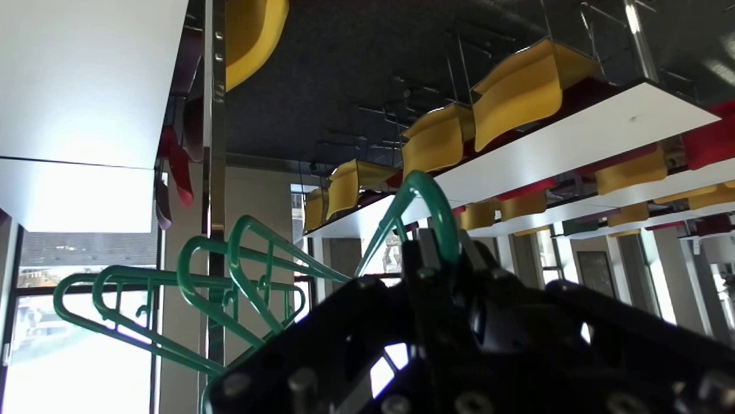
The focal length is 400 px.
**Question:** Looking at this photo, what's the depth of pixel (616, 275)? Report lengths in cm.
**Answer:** I'd say 630 centimetres.

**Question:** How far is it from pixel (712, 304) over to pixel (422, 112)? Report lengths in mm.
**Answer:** I get 6594 millimetres.

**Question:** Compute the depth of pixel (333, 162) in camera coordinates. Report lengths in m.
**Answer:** 3.95 metres, roughly.

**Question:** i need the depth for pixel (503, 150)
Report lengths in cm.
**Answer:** 203 centimetres from the camera.

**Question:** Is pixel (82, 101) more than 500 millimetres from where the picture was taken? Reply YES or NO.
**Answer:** YES.

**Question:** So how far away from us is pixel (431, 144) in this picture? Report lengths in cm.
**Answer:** The camera is 222 centimetres from pixel (431, 144).

